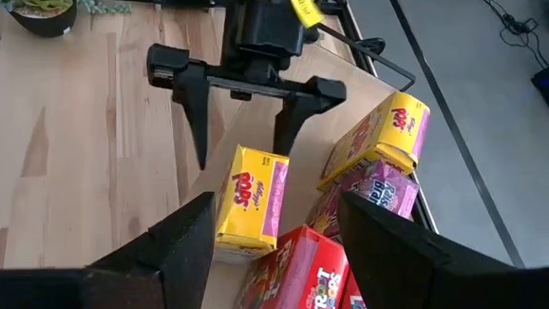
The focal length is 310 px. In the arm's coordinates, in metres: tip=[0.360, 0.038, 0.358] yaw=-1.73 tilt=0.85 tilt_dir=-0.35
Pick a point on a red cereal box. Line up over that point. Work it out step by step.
Red cereal box: pixel (351, 306)
Going straight down, the gripper lands at: (202, 279)
Offset right in the image ≈ 0.078 m
Offset up in the image ≈ -0.033 m
Image right, in the arm's axes = (cos(yaw), sin(yaw)) = (cos(-1.73), sin(-1.73)) = (-0.159, -0.987)
Image up, in the arm's axes = (-sin(yaw), cos(yaw)) = (0.987, -0.159)
Move = offset right * image right + offset up * image up = 0.078 * (-0.159, -0.987) + (-0.033) * (0.987, -0.159) = (-0.045, -0.072) m
Target = tip + move = (0.360, 0.038) + (-0.045, -0.072) = (0.315, -0.034) m
Distance to move = sqrt((-0.045)^2 + (-0.072)^2) = 0.085 m
Already lined up (within 0.02 m)? 0.085 >= 0.02, so no
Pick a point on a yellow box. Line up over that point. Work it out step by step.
Yellow box: pixel (250, 201)
Going straight down, the gripper lands at: (202, 279)
Offset right in the image ≈ 0.011 m
Offset up in the image ≈ 0.032 m
Image right, in the arm's axes = (cos(yaw), sin(yaw)) = (cos(-1.73), sin(-1.73)) = (-0.159, -0.987)
Image up, in the arm's axes = (-sin(yaw), cos(yaw)) = (0.987, -0.159)
Move = offset right * image right + offset up * image up = 0.011 * (-0.159, -0.987) + 0.032 * (0.987, -0.159) = (0.030, -0.016) m
Target = tip + move = (0.360, 0.038) + (0.030, -0.016) = (0.390, 0.022) m
Distance to move = sqrt(0.030^2 + (-0.016)^2) = 0.034 m
Already lined up (within 0.02 m)? 0.034 >= 0.02, so no
